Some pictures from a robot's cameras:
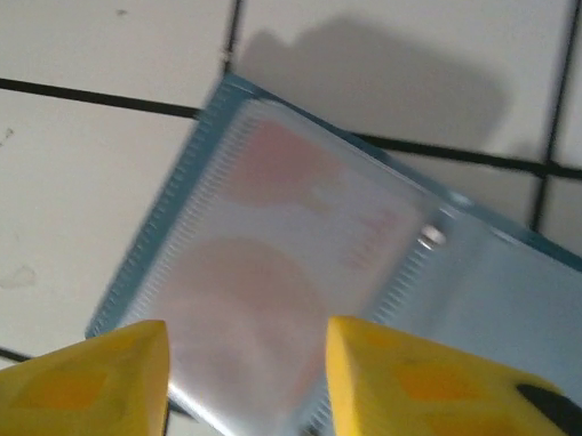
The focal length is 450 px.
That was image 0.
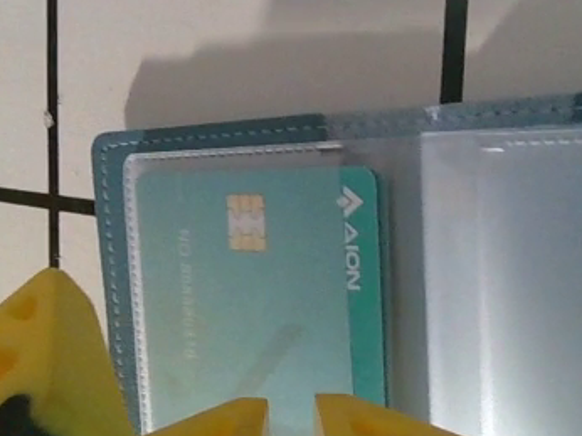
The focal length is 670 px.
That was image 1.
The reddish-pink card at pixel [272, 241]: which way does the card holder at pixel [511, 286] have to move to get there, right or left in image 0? left
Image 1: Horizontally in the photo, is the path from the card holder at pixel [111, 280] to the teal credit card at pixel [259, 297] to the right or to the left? right
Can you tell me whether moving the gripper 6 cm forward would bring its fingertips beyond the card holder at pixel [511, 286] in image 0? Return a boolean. true
